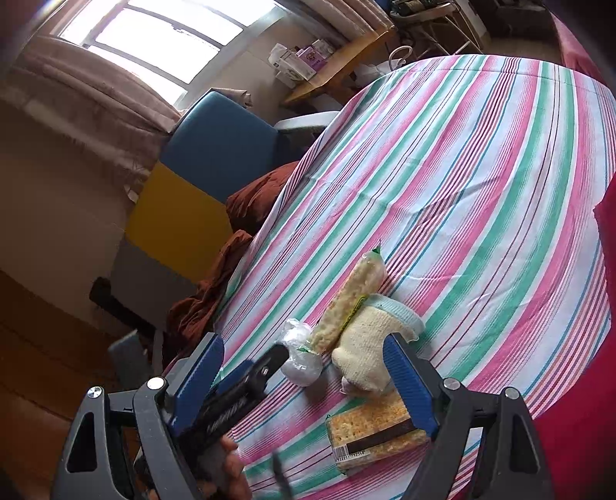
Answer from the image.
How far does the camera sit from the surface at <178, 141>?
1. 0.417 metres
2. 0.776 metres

2.

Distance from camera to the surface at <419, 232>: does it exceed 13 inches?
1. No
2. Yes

1.

